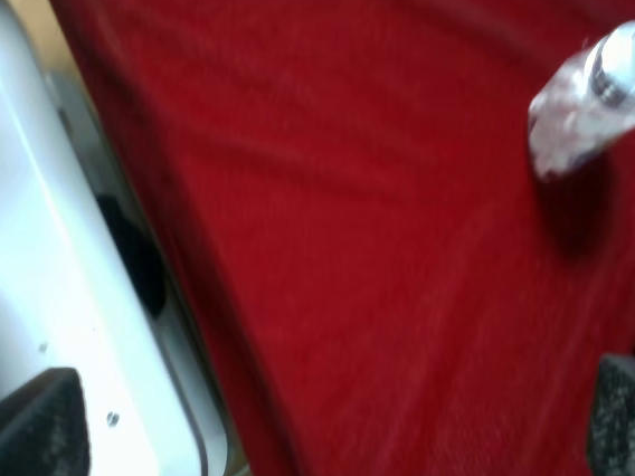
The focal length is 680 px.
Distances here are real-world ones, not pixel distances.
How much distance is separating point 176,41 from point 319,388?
186 mm

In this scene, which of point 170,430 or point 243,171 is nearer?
point 243,171

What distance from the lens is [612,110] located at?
0.859 feet

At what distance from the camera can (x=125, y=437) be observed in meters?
0.486

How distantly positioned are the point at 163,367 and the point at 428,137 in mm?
296

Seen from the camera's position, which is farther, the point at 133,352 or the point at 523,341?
the point at 133,352

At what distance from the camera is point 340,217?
1.085ft

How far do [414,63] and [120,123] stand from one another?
0.521 feet

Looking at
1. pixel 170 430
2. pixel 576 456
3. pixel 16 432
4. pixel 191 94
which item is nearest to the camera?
pixel 16 432

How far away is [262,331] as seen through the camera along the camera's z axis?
324mm

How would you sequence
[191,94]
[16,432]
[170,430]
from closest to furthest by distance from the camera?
[16,432], [191,94], [170,430]

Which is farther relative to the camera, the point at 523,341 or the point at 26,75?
the point at 26,75

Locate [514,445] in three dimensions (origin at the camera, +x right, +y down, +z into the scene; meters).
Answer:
(0.089, 0.093, 0.310)

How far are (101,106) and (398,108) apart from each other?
163mm

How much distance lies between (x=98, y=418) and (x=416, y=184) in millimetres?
298

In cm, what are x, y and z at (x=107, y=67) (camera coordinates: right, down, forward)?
(-10.9, -8.8, 35.6)

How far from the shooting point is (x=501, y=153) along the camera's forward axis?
0.336 meters

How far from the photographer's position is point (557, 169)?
0.323 metres

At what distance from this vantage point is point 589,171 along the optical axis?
1.094 feet

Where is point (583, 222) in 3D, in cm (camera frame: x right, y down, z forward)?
(12.7, -0.7, 32.9)

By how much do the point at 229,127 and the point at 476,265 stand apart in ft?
0.454

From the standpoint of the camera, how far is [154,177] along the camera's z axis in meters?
0.359

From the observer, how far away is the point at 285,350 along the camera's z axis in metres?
0.321
